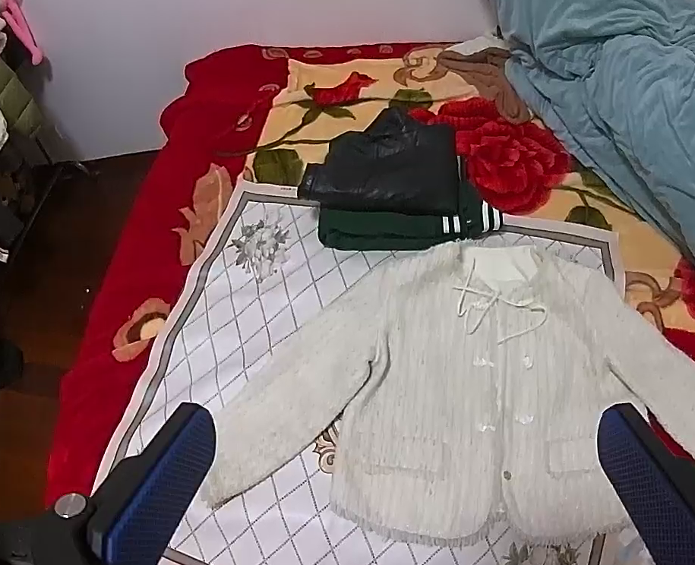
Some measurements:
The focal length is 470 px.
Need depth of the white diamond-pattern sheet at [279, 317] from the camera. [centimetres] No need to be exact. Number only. 89
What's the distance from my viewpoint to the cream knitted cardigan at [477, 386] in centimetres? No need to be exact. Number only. 75
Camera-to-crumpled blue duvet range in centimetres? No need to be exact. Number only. 71
